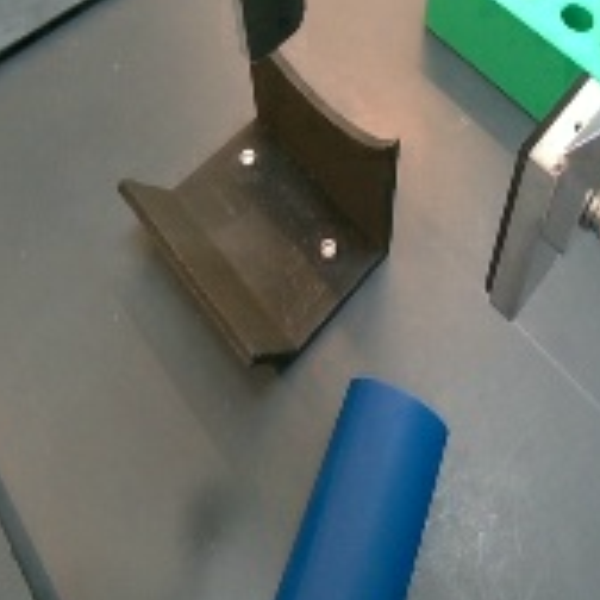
Input: What's the depth to the surface at x=405, y=69?
a. 66.3 centimeters
b. 40.1 centimeters
c. 24.2 centimeters
d. 109.8 centimeters
Output: b
Input: Less than 70 centimeters from the camera: is that where the surface at x=330, y=119 is?
a. Yes
b. No
Output: a
Input: Quick sanity check: the surface at x=323, y=394 more than 40 centimeters out from the camera?
a. No
b. Yes
Output: a
Input: Quick one: depth of the surface at x=480, y=48?
a. 38.3 centimeters
b. 23.0 centimeters
Output: a
Input: Estimate the distance from the camera to the surface at x=19, y=130.
a. 9.5 centimeters
b. 19.5 centimeters
c. 39.8 centimeters
Output: c
Input: Please report the distance between the lens and the surface at x=594, y=51.
a. 70.8 centimeters
b. 32.8 centimeters
c. 15.2 centimeters
d. 7.1 centimeters
Output: b
